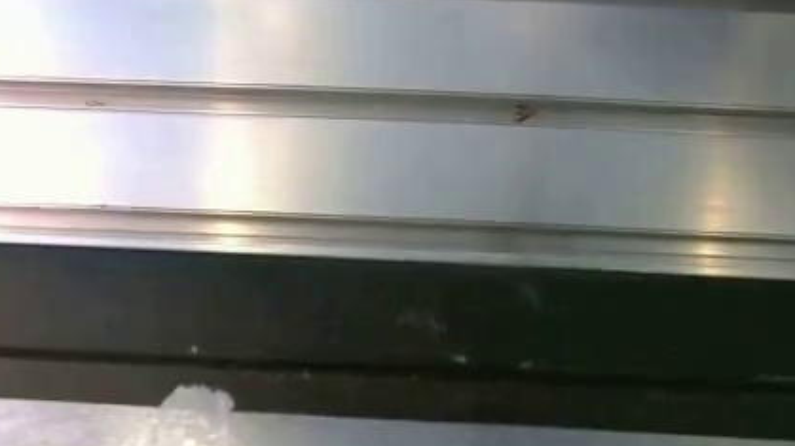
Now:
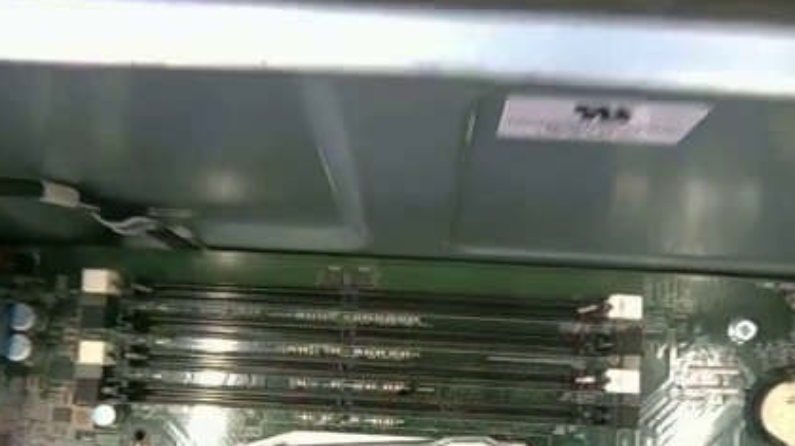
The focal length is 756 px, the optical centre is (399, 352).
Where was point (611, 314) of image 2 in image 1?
out of view
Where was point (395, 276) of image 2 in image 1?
hidden
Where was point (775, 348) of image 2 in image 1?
out of view
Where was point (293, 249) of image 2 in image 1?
hidden
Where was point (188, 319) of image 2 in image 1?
out of view
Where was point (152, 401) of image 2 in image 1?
out of view
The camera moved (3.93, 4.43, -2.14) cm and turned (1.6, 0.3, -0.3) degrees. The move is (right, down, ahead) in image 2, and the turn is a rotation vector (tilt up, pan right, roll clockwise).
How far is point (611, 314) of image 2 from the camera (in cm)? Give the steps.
Same point in image 1: out of view, so can't triangulate
Depth by eye: about 20.9 cm
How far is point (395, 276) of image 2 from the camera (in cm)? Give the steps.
Same point in image 1: hidden, so can't triangulate
Depth by eye: about 22.6 cm
